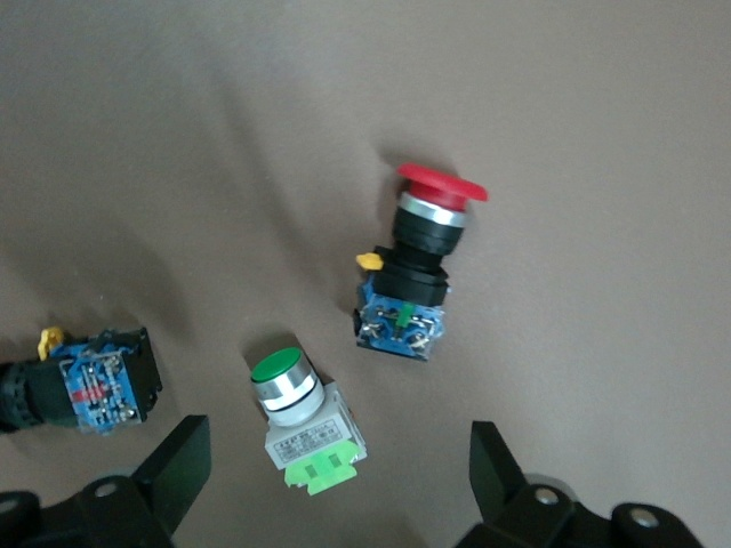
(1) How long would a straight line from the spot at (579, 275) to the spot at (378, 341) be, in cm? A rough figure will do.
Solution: 11 cm.
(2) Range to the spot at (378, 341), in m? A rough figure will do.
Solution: 0.18 m.
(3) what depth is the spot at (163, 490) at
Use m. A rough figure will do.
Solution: 0.12 m.
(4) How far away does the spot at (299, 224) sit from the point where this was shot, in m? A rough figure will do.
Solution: 0.19 m.
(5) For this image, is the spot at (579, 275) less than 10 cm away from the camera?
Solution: Nope.
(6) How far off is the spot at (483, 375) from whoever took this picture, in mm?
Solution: 225 mm.
